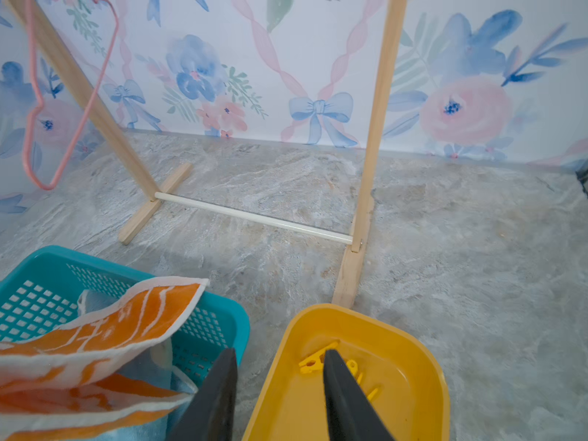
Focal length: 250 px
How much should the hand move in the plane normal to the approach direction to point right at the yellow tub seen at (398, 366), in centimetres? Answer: Move 13.3cm right and 19.0cm down.
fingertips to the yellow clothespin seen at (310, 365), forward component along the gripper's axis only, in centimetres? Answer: The yellow clothespin seen at (310, 365) is 13.9cm ahead.
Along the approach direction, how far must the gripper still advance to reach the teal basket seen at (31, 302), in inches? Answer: 7.9in or so.
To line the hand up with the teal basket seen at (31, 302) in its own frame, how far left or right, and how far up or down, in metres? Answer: The gripper should go 0.366m left and 0.166m down.
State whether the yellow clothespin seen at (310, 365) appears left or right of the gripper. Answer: My answer: right.
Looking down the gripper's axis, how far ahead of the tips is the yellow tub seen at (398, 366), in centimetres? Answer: Approximately 13.0cm.
